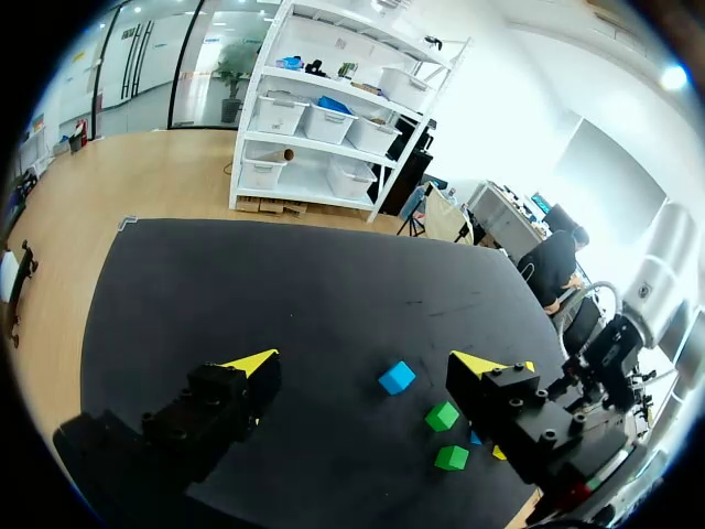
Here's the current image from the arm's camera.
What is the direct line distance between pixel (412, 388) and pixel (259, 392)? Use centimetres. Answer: 27.1 centimetres
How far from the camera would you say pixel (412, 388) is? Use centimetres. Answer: 29.6 centimetres
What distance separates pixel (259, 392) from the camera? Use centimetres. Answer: 8.0 centimetres
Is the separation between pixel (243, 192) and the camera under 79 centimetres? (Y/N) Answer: N
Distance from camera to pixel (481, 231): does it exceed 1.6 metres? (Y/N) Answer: Y
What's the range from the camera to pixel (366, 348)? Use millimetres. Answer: 312 millimetres
